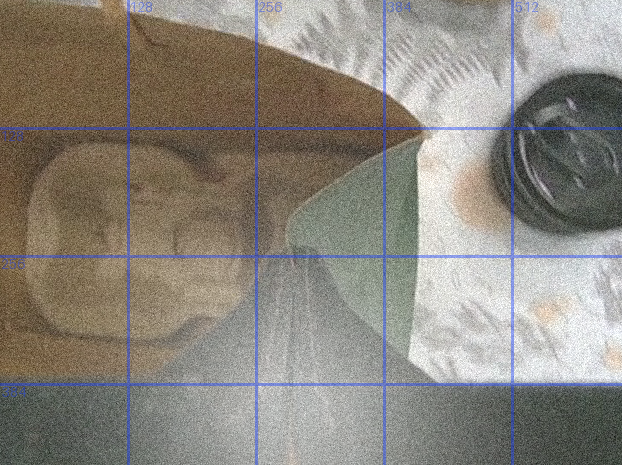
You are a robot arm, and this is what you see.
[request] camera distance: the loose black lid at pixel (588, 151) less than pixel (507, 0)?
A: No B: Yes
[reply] B
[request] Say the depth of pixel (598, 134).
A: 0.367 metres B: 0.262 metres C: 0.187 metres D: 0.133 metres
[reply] A
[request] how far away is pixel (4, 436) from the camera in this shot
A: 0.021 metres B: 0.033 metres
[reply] B
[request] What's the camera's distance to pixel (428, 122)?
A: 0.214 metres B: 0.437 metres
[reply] B
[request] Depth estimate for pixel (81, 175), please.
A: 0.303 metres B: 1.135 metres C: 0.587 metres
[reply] A
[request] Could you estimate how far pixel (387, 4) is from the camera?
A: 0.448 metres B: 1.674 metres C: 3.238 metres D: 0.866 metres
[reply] A
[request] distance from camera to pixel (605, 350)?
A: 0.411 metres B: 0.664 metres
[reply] A
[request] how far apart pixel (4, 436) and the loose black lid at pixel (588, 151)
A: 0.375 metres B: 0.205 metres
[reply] A
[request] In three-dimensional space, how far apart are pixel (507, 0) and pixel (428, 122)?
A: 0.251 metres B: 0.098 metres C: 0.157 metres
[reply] B
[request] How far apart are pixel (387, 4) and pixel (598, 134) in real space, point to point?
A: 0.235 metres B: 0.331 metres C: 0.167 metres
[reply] C
